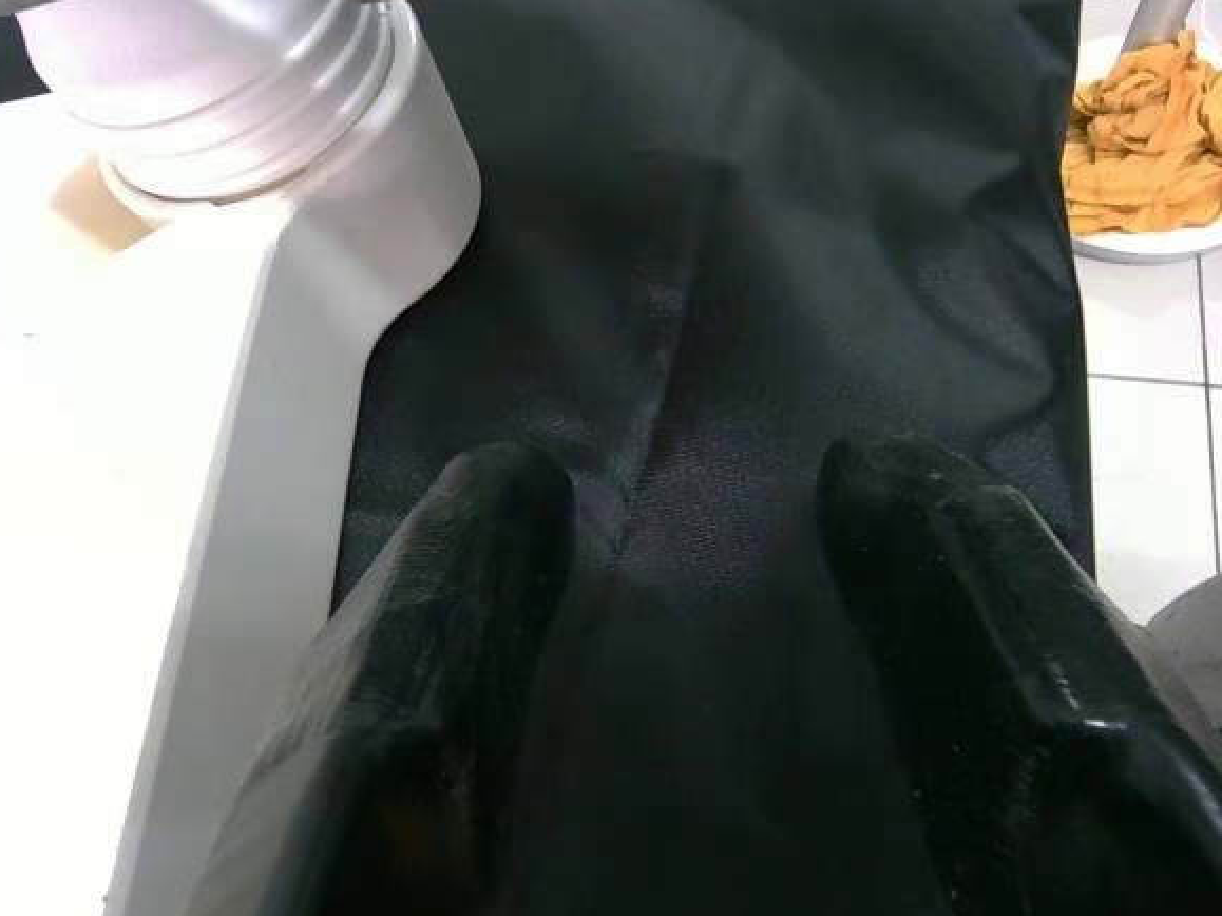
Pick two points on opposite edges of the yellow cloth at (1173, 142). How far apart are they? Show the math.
Real size ≈ 18.3 cm
Endpoints: (1157, 47), (1188, 224)
Size in the image = √((1188 − 1157)² + (224 − 47)²) = 180 px
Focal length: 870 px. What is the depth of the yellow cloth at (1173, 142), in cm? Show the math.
Depth = focal length × real size / size in the image = 870 × 18.3 / 180 = 88.5 cm
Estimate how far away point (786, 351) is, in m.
0.13
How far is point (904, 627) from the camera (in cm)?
7.9
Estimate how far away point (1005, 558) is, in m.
0.07
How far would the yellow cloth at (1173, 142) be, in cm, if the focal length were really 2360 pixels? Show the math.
Depth = focal length × real size / size in the image = 2360 × 18.3 / 180 = 239.9 cm
